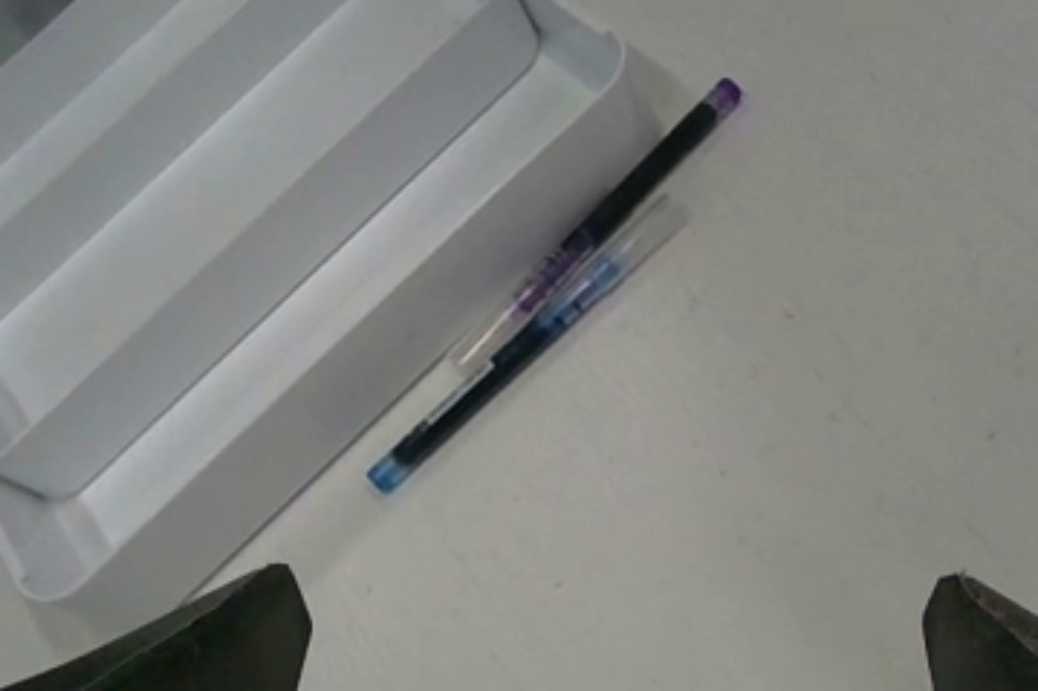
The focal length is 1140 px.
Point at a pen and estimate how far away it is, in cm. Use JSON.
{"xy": [605, 221], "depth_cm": 39.9}
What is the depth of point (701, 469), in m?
0.359
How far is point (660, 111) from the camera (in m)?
0.416
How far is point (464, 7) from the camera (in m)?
0.460
